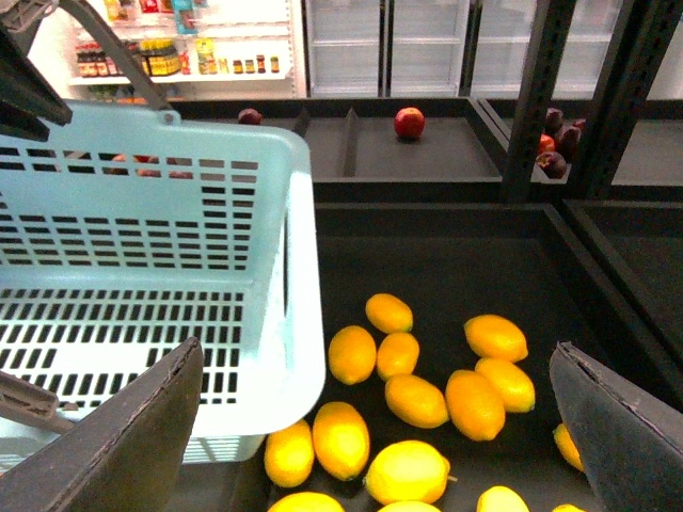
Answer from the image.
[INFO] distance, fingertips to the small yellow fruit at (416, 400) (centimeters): 42.5
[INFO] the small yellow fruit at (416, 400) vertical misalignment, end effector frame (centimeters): 31.8 down
